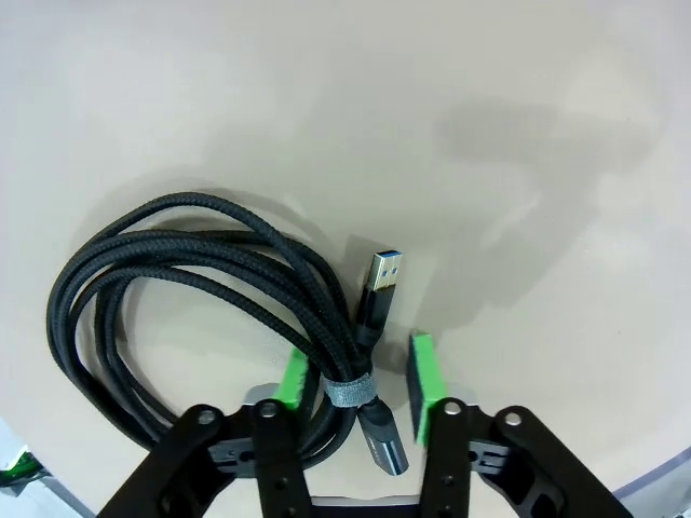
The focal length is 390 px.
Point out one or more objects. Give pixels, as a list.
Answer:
- coiled black cable [206,313]

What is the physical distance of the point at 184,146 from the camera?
0.116 meters

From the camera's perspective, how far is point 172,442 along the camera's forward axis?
88 mm

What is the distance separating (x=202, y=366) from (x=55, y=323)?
6.6cm

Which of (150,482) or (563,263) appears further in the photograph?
(563,263)

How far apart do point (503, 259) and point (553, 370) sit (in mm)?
67

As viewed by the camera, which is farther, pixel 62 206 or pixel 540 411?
pixel 540 411

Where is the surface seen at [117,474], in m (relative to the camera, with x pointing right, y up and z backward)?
(-0.150, -0.135, -0.197)

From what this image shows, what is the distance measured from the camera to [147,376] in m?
0.158

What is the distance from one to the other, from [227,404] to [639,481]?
32.2cm

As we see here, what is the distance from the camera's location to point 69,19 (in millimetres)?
93

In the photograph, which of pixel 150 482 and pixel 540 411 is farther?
pixel 540 411

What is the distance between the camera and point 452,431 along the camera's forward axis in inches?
3.67

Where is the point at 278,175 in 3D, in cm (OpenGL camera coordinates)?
(-2.2, 2.9, -12.1)

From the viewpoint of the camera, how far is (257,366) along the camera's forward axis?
15.4cm

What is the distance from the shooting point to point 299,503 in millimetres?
72

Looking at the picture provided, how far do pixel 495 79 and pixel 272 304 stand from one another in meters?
0.108

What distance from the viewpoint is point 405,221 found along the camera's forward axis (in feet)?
0.419
